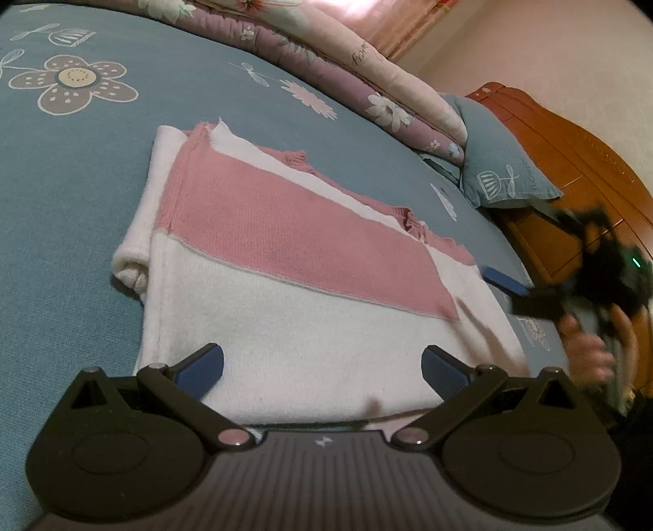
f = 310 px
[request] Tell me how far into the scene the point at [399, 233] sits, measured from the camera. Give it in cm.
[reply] The camera is 35.8 cm from the point at [399, 233].
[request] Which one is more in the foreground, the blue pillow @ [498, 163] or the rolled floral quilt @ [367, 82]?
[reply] The rolled floral quilt is in front.
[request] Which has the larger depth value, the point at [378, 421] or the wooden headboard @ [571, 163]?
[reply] The wooden headboard @ [571, 163] is deeper.
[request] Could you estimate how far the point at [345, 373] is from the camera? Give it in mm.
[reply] Approximately 188 mm.
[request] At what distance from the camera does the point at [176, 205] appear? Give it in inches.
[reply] I'd say 6.4 in.
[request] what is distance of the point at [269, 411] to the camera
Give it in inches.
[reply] About 5.6 in from the camera.
